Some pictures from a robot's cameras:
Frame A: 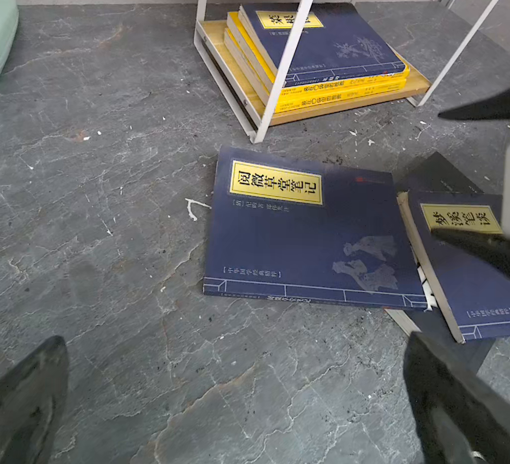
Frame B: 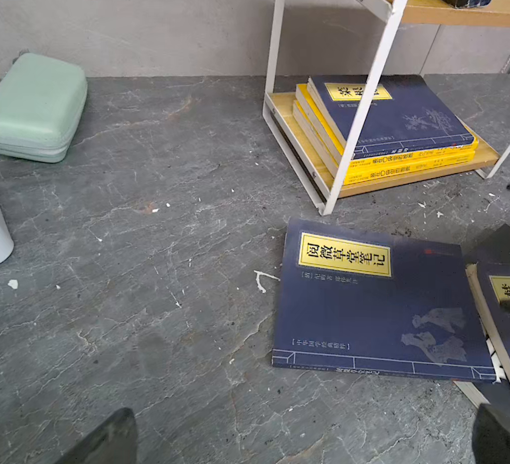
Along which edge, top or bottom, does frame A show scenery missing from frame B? Bottom.
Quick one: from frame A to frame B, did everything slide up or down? Down.
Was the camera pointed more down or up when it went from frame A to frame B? Up.
